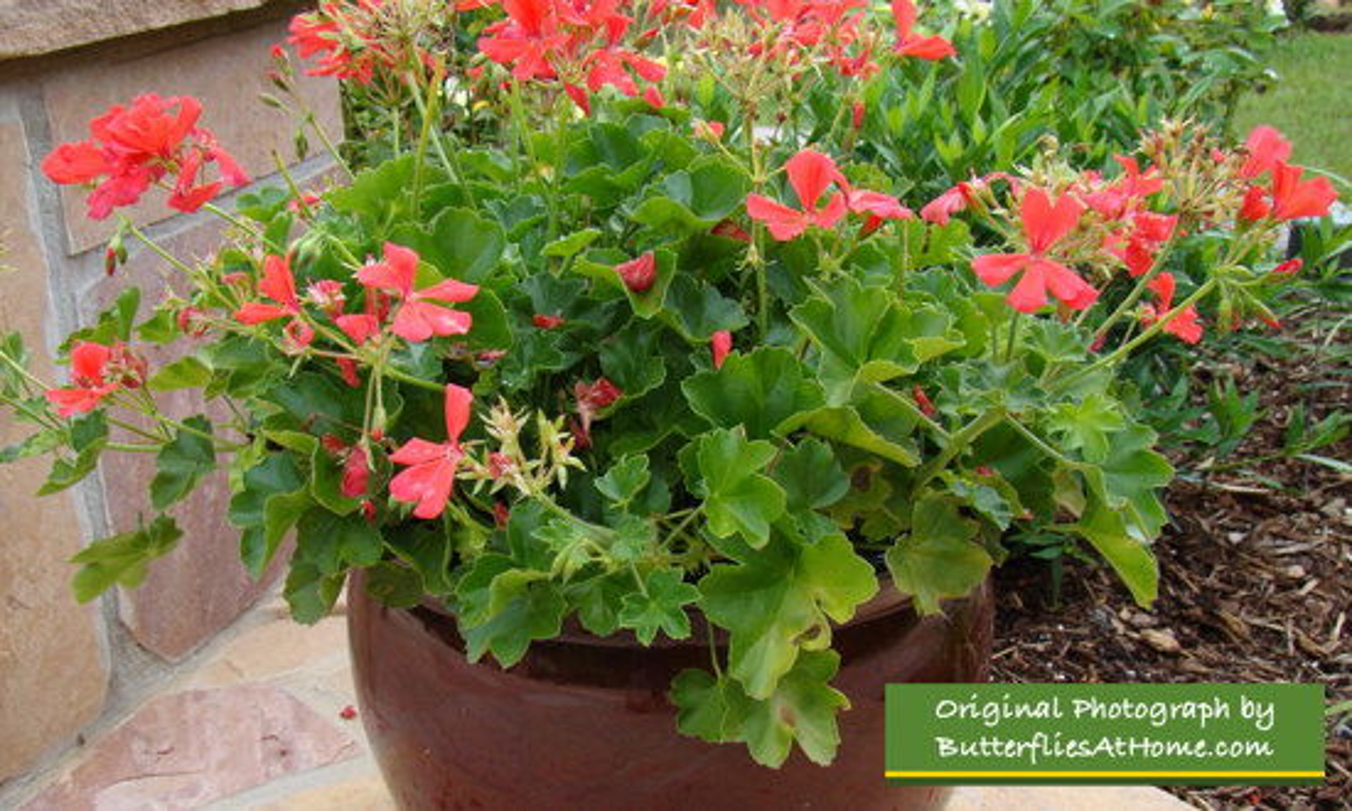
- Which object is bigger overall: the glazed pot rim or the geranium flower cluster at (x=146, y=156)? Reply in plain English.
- Larger one: the glazed pot rim.
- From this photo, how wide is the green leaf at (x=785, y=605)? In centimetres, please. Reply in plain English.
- It's about 9 cm across.
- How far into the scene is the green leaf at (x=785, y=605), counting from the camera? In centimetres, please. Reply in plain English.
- The green leaf at (x=785, y=605) sits about 117 cm away.
